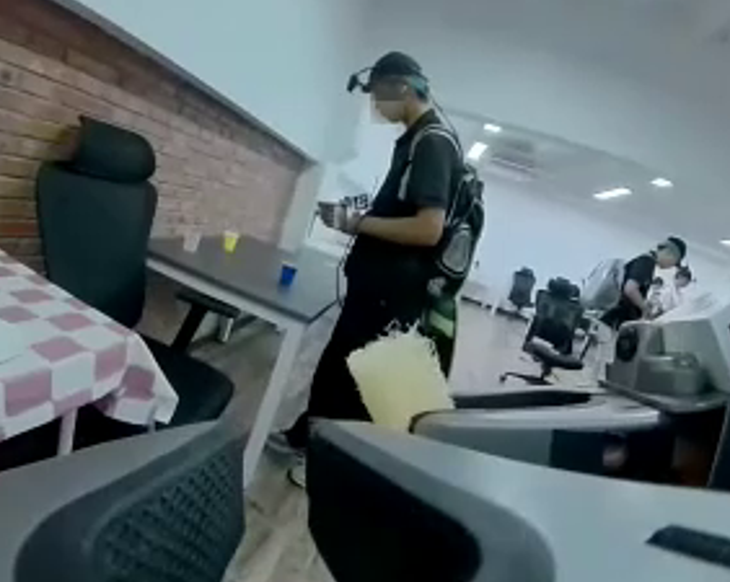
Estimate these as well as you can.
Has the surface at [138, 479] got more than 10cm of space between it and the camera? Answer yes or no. No
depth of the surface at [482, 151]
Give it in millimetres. ~4841mm
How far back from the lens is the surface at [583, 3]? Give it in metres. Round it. ~2.69m
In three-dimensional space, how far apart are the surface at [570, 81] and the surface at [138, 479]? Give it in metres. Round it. ~3.76m
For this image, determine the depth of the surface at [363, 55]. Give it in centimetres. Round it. ~308cm
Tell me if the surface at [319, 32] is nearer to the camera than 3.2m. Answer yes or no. Yes
